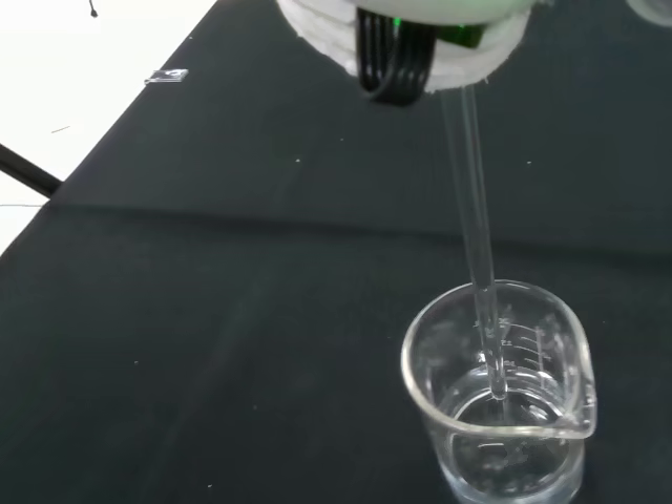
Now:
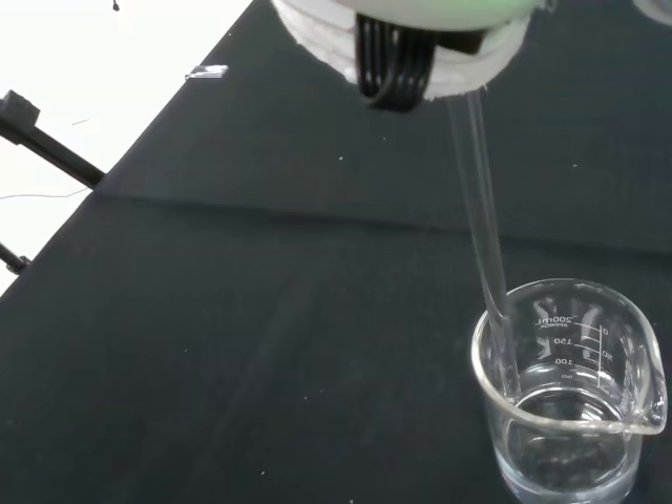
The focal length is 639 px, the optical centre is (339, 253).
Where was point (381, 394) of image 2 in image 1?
[331, 401]
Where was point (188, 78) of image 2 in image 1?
[148, 82]
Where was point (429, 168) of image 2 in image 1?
[385, 168]
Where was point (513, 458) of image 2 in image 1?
[455, 464]
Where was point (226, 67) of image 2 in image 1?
[185, 71]
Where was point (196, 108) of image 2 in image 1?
[155, 113]
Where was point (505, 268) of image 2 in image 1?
[458, 268]
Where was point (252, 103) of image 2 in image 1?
[211, 107]
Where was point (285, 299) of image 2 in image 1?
[237, 306]
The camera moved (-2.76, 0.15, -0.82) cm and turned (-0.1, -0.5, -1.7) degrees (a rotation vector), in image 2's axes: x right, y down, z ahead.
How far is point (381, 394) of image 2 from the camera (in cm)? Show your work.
Same point in image 1: (331, 401)
Lens distortion: small
Without the rotation = (331, 401) rotated by (0.1, 0.5, 1.7) degrees = (332, 400)
Disparity in x = 332 - 381 = -49 px
Pixels from centre = 332 - 339 = -7 px
Depth = (focal length * move right - pixels from centre * move ahead) / disparity = (639 * (-2.76) - (-7) * (-0.82)) / (-49) = (-1763.64 - 5.74) / (-49) = -1769.38 / (-49) = 36.1 cm
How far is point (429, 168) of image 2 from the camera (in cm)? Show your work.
Same point in image 1: (385, 168)
Lens distortion: small
Without the rotation = (385, 168) rotated by (0.1, 0.5, 1.7) degrees = (393, 168)
Disparity in x = 393 - 429 = -36 px
Pixels from centre = 393 - 339 = 54 px
Depth = (focal length * move right - pixels from centre * move ahead) / disparity = (639 * (-2.76) - 54 * (-0.82)) / (-36) = (-1763.64 - (-44.28)) / (-36) = -1719.36 / (-36) = 47.8 cm
